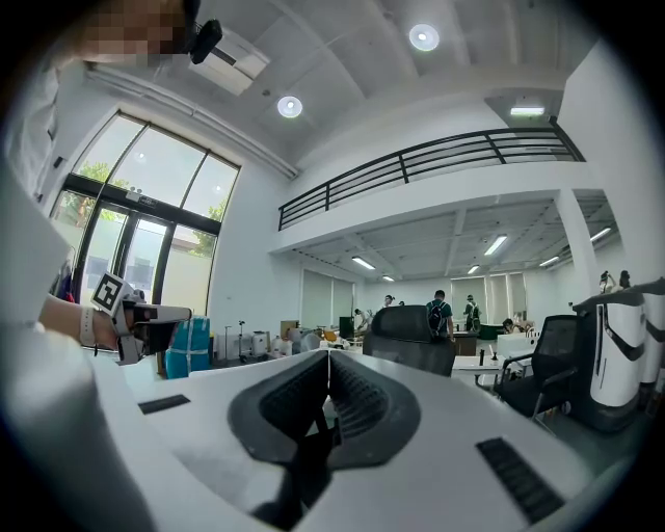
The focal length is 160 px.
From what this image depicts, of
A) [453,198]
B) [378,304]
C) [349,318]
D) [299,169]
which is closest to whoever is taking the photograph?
[453,198]

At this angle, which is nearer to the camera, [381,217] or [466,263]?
[381,217]

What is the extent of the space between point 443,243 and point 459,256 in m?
1.131

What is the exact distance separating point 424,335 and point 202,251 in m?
3.767

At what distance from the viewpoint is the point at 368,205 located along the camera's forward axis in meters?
2.181

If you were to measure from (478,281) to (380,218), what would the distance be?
5.058 m

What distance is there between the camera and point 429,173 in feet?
6.394

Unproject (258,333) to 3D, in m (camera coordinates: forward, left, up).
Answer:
(2.774, 1.448, -1.188)

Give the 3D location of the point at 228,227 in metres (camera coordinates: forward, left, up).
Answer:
(2.899, 2.215, 0.952)

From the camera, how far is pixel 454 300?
15.366 ft

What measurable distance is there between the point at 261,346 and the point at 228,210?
289.5 cm

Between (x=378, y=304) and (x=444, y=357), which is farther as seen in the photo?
(x=378, y=304)

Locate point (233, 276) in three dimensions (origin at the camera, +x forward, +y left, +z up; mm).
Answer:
(2919, 2048, -102)

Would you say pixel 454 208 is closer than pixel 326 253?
Yes

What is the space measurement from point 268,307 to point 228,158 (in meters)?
3.827

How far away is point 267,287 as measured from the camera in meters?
3.521

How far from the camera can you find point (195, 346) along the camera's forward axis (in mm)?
1481

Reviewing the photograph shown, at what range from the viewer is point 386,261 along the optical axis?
15.075ft

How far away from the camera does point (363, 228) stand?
234.8cm

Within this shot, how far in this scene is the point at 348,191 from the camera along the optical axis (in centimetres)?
273.4

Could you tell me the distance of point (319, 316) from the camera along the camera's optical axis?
16.209 ft

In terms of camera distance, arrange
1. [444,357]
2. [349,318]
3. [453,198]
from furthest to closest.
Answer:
[349,318] > [453,198] > [444,357]

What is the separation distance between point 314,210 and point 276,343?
9.549ft
